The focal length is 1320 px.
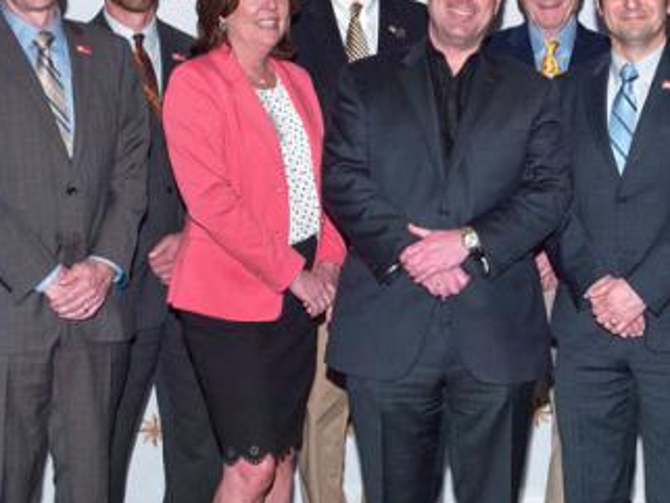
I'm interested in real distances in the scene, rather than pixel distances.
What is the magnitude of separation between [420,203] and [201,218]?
0.52 metres

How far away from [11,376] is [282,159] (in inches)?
34.5

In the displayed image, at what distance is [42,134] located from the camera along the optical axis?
3377 mm

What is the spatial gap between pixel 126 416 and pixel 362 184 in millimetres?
1397

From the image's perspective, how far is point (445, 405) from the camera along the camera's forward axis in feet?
10.3

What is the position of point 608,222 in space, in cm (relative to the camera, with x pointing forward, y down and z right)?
(308, -7, 65)

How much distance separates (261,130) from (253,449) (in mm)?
771

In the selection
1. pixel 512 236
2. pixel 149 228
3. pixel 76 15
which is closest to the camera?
pixel 512 236

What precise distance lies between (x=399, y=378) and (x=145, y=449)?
2070 mm

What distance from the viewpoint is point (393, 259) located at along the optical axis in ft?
9.84

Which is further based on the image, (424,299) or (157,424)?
(157,424)

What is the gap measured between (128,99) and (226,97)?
513 millimetres

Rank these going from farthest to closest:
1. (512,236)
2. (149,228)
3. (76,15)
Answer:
(76,15) → (149,228) → (512,236)

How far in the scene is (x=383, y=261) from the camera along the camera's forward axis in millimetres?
3006

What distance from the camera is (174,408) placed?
416 cm

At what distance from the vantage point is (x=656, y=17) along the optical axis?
10.1ft

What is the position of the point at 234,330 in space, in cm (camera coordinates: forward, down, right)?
(318, 19, -24)

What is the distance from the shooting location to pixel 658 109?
3028 millimetres

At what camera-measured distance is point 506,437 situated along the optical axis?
121 inches

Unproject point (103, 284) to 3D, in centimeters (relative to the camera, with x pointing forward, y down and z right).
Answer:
(342, 9, -58)

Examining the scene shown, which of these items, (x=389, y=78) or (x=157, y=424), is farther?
(x=157, y=424)

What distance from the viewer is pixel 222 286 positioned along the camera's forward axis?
3.18m

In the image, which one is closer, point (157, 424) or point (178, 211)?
point (178, 211)
